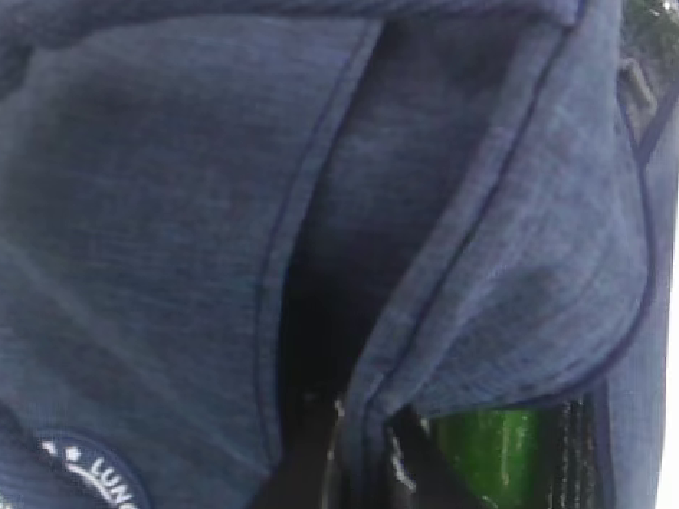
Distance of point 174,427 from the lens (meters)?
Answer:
0.127 m.
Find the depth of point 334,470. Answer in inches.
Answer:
3.6 in.
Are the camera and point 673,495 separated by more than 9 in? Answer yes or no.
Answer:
Yes.
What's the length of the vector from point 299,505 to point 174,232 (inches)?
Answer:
2.3 in.
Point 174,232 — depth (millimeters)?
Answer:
124 mm.
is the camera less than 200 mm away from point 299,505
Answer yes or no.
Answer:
Yes.
